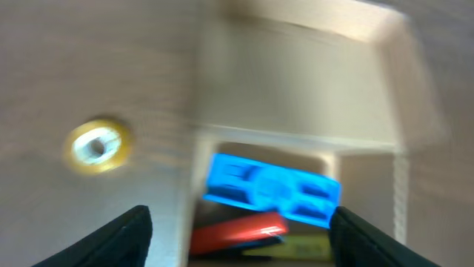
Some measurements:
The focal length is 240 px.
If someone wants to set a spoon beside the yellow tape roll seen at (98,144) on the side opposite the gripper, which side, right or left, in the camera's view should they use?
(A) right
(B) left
(B) left
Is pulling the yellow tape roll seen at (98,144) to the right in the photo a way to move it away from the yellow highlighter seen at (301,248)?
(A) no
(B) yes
(A) no
